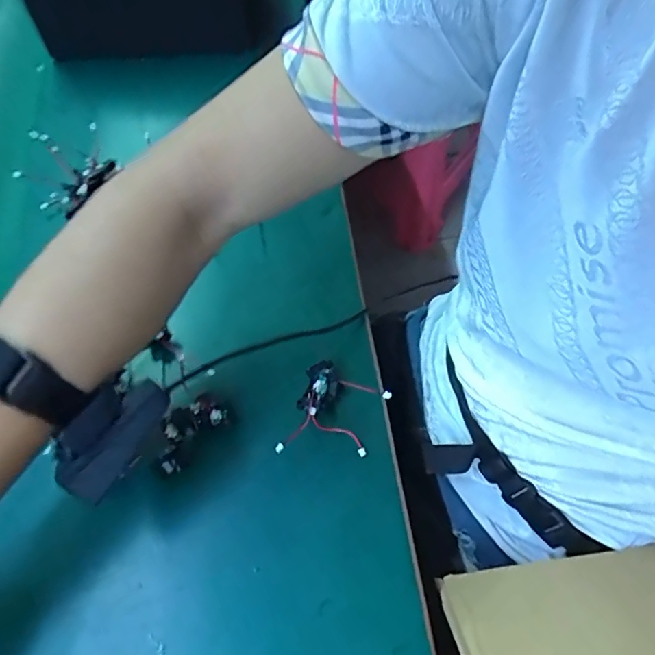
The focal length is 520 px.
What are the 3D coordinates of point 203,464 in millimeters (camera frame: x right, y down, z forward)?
(-85, 93, 353)

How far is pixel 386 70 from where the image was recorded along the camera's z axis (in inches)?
9.76

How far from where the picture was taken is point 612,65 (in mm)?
214

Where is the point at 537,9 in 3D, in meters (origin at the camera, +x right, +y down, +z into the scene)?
(0.087, -0.132, 0.215)

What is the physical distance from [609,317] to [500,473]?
0.198 meters

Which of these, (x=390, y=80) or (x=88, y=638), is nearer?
(x=390, y=80)

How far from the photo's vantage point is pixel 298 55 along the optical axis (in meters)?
0.256

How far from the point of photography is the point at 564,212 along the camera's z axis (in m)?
0.263

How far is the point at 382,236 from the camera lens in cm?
119.4

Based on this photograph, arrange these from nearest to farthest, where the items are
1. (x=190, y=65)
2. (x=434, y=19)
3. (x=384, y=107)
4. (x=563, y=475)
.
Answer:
1. (x=434, y=19)
2. (x=384, y=107)
3. (x=563, y=475)
4. (x=190, y=65)

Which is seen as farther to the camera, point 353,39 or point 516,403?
point 516,403

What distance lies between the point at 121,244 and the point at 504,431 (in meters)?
0.307

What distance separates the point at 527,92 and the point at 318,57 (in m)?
0.100

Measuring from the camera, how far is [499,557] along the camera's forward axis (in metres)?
0.433

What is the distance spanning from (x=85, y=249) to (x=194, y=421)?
0.140m

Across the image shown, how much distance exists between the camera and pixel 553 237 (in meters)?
0.278

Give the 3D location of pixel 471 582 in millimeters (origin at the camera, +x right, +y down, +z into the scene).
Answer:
(101, 179, 363)

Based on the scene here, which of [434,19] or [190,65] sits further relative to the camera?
[190,65]

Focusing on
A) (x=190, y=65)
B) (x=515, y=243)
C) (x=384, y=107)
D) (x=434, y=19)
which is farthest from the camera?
(x=190, y=65)

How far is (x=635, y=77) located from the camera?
0.676 feet

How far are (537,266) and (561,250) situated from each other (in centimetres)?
2.0

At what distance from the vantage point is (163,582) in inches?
12.66

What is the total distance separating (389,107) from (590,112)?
91 mm
